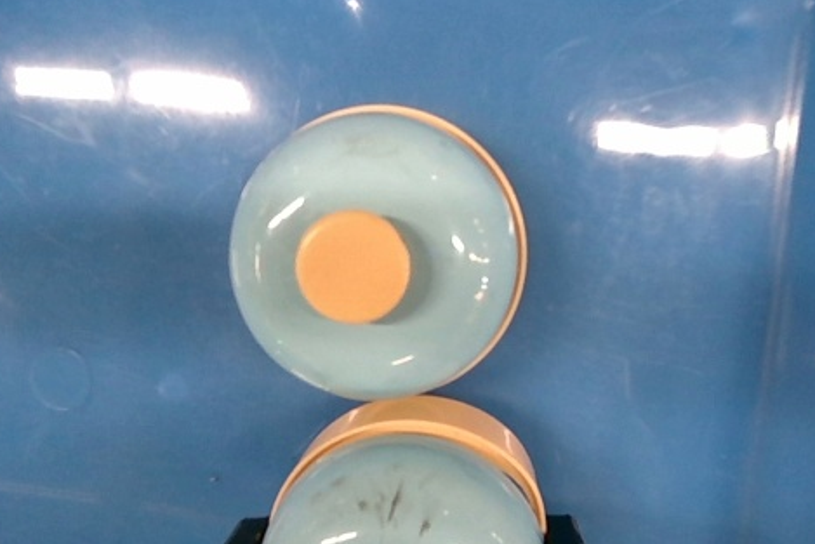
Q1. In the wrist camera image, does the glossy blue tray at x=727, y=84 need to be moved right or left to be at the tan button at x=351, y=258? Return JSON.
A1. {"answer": "left"}

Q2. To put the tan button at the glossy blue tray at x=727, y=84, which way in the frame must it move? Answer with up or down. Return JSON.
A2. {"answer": "up"}

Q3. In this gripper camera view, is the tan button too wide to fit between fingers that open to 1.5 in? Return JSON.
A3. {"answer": false}

